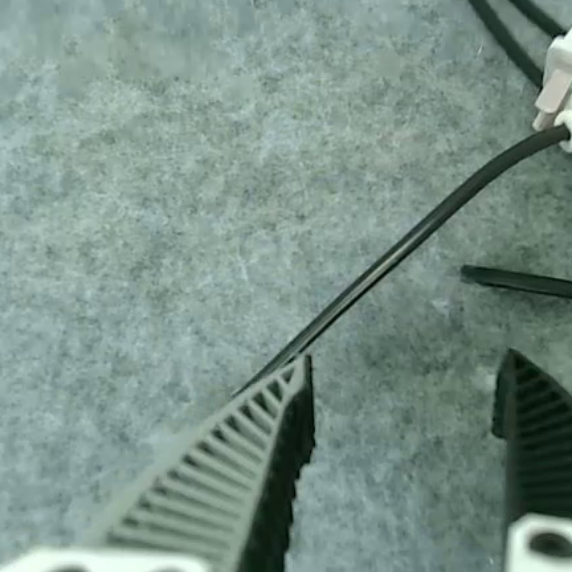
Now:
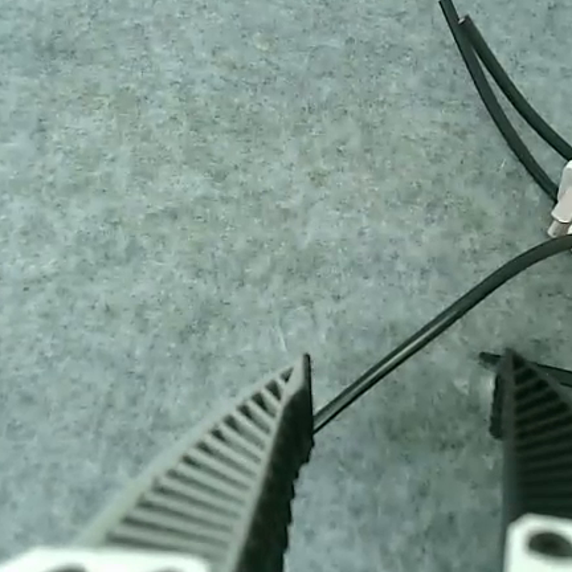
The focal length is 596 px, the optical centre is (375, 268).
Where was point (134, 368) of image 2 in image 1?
[85, 312]
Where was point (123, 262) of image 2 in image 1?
[61, 197]
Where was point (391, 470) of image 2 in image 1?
[372, 398]
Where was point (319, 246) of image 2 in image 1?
[278, 161]
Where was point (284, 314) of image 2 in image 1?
[243, 240]
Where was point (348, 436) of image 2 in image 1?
[324, 366]
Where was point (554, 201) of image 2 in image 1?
[539, 89]
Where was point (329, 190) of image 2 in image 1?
[284, 95]
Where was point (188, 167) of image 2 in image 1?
[122, 82]
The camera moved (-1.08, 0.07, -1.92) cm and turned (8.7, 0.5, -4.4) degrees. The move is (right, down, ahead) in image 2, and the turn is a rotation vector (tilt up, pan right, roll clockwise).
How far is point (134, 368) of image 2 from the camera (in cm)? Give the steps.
Match in image 1: (85, 312)
Lens distortion: small
Corrected for the turn = (85, 312) rotated by (-8.7, -0.5, 4.4) degrees = (66, 382)
Disparity in x = 66 - 134 = -68 px
Pixels from centre = 66 - 375 = -309 px
Depth = (focal length · move right - pixels from centre · move ahead) / disparity = (596 · (-1.08) - (-309) · (-1.92)) / (-68) = (-643.68 - 593.28) / (-68) = -1236.96 / (-68) = 18.2 cm
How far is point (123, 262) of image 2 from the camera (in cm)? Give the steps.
Match in image 1: (61, 197)
Lens distortion: small
Corrected for the turn = (61, 197) rotated by (-8.7, -0.5, 4.4) degrees = (60, 264)
Disparity in x = 60 - 123 = -63 px
Pixels from centre = 60 - 375 = -315 px
Depth = (focal length · move right - pixels from centre · move ahead) / disparity = (596 · (-1.08) - (-315) · (-1.92)) / (-63) = (-643.68 - 604.8) / (-63) = -1248.48 / (-63) = 19.8 cm
